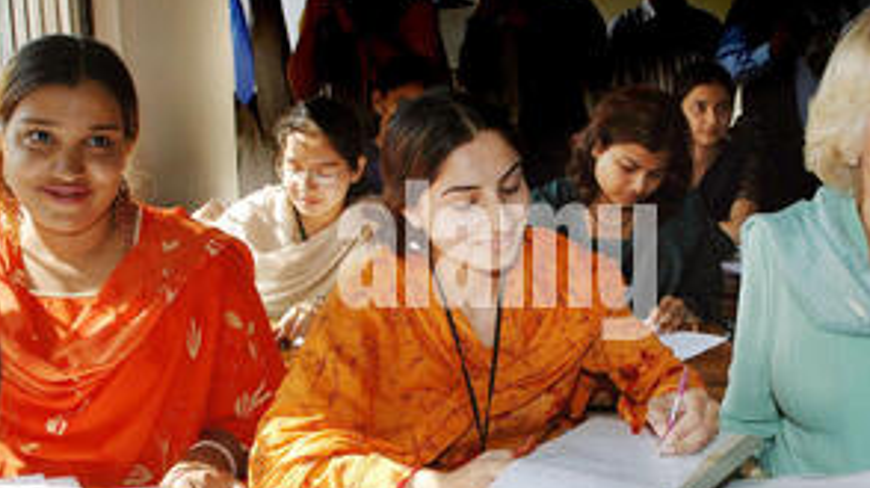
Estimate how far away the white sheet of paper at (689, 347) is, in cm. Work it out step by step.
Edges: (660, 340), (728, 340)
Real size: about 14.0 cm
Size in pixels = 728 - 660 = 68 px
Focal length: about 1020 px
Depth = focal length * real size / size in pixels = 1020 * 14.0 / 68 = 210.0 cm
